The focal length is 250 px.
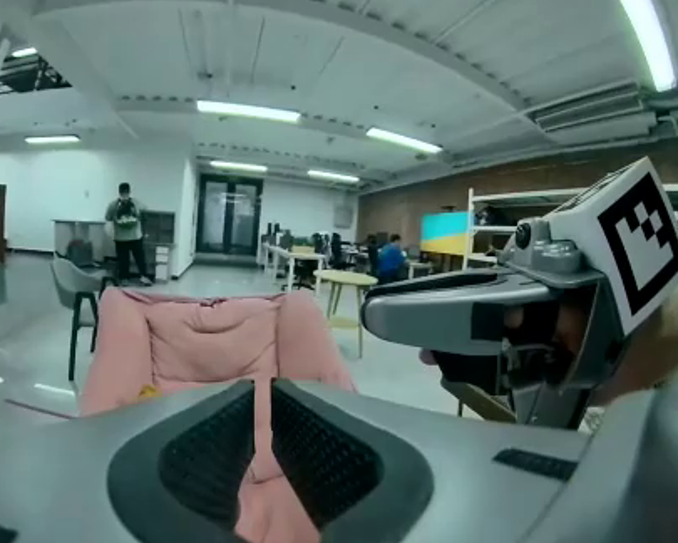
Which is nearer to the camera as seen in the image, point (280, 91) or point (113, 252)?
point (280, 91)

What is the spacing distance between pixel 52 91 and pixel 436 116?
558.7 cm

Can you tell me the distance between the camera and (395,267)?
483.4 centimetres

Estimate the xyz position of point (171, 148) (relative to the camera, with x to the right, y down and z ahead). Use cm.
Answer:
(-287.5, -221.9, 350.4)

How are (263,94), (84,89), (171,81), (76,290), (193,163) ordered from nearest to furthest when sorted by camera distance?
(76,290), (84,89), (171,81), (263,94), (193,163)

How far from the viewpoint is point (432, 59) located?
187.8 centimetres

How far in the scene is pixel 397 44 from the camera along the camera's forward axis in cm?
170.9

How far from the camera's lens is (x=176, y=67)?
6.308 ft

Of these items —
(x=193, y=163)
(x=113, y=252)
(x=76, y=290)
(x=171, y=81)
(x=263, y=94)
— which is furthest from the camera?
(x=193, y=163)

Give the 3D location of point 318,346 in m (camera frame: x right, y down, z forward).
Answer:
(-0.051, 0.209, 0.702)

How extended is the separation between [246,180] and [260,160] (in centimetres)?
50.3

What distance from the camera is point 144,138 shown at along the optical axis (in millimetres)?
3202

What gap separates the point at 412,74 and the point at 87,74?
12.136 ft

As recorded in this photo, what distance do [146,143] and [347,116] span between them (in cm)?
349.8

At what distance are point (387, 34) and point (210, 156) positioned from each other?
398.4 centimetres

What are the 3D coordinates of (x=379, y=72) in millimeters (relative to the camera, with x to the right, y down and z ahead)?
(560, -2134, 2382)

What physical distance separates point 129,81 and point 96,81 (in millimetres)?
432

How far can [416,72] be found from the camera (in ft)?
7.65

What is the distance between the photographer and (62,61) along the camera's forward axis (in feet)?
3.21

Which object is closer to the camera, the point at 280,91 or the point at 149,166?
the point at 280,91

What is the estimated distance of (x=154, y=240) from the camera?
3678 mm

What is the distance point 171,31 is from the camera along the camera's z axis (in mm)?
1371

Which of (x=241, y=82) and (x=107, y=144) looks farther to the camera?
(x=107, y=144)
